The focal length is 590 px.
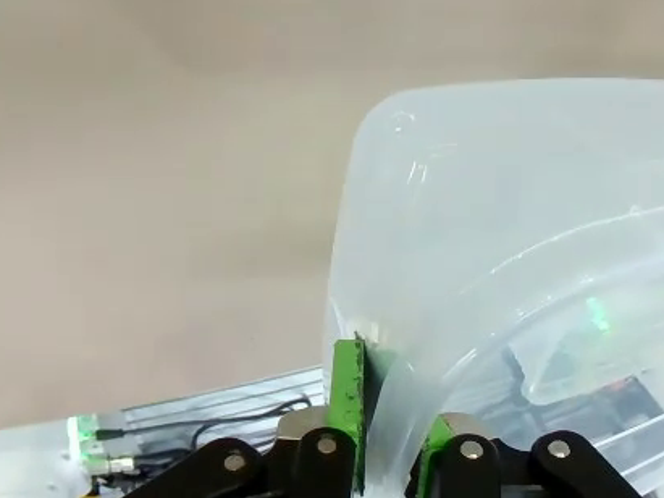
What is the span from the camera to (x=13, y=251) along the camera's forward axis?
33.5 cm

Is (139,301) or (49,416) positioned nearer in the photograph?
(139,301)

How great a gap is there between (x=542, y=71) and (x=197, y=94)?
22.6 centimetres

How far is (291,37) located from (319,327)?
0.245 meters

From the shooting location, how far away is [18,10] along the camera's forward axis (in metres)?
0.245

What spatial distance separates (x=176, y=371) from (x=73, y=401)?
0.095 m

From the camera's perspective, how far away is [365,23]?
1.015ft

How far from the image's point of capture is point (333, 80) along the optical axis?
32.9cm

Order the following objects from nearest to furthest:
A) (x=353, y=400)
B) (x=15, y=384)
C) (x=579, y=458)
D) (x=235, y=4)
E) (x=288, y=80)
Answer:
(x=579, y=458), (x=353, y=400), (x=235, y=4), (x=288, y=80), (x=15, y=384)

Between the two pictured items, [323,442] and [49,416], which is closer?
[323,442]

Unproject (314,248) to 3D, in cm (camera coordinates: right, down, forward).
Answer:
(-1.3, -0.1, 41.1)

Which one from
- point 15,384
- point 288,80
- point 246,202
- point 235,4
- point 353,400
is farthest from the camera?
point 15,384

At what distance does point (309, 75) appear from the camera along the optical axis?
32.1cm

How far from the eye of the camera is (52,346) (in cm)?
39.8

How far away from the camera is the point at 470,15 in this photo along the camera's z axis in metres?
0.324

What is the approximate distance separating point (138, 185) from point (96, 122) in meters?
0.049

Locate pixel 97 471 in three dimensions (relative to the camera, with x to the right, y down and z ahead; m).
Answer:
(-0.281, 0.267, 0.630)

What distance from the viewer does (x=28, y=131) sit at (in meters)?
0.289

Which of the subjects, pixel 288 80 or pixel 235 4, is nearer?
pixel 235 4

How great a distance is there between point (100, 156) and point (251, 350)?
212 mm

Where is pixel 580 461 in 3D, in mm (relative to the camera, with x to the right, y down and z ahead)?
(48, 42, 102)

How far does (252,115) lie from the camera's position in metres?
0.327

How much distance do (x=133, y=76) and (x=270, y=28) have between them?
7.8cm
